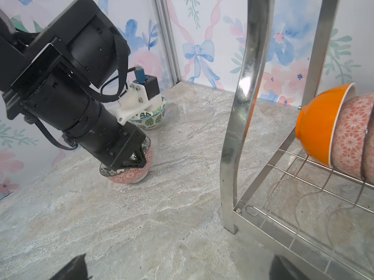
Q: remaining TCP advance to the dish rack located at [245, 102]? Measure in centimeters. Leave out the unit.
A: 13.6
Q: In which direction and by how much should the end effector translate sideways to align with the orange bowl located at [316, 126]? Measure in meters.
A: 0.196 to the right
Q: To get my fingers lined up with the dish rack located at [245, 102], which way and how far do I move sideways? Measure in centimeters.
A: 6.8 to the right
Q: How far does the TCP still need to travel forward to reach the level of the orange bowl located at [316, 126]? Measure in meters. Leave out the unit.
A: 0.197
